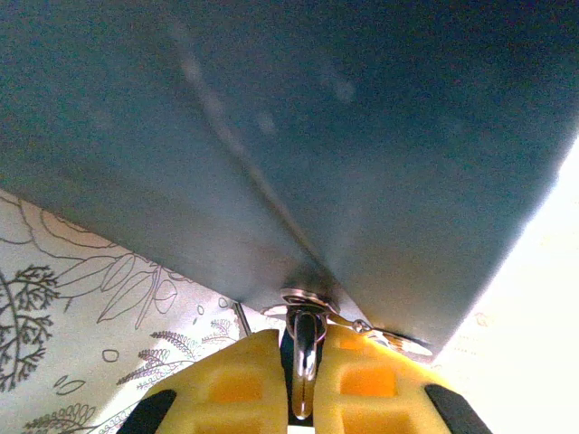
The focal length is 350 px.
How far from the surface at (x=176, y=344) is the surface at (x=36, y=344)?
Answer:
~4.4 cm
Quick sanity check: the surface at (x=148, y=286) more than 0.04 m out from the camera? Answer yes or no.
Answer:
yes
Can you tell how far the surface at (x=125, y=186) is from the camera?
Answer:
Roughly 5.3 cm.
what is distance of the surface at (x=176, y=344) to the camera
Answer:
The depth is 10.8 cm.
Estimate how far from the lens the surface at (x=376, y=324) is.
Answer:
It's 8.5 cm away.
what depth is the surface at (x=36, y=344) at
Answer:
It's roughly 6.9 cm from the lens.
